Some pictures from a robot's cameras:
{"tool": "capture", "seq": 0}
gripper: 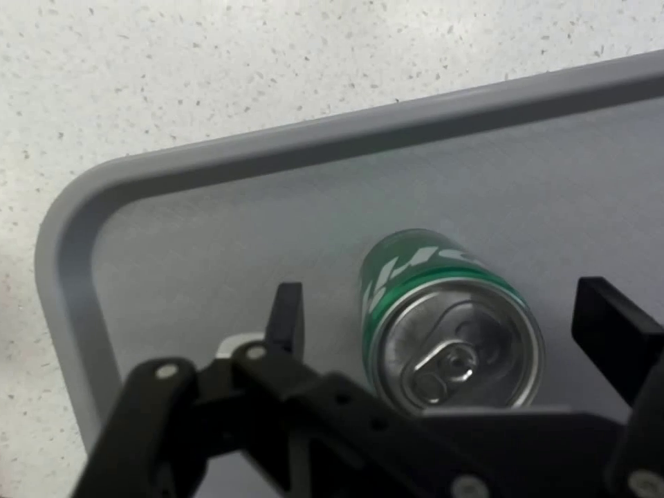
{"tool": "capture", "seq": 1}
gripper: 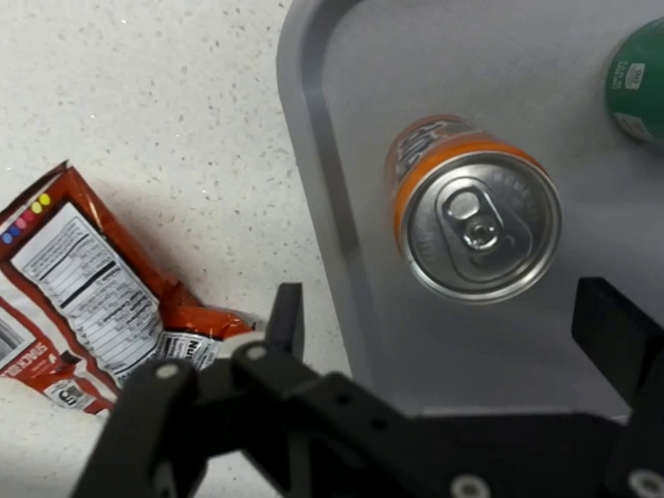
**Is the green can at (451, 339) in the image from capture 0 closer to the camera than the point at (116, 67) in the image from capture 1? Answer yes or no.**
Yes.

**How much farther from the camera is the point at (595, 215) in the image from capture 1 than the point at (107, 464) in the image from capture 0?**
18.7 centimeters.

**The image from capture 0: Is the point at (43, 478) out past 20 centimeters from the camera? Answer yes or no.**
Yes.

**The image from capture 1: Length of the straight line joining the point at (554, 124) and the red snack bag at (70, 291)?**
About 25.7 centimeters.

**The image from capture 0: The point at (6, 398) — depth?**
About 28.0 centimeters.

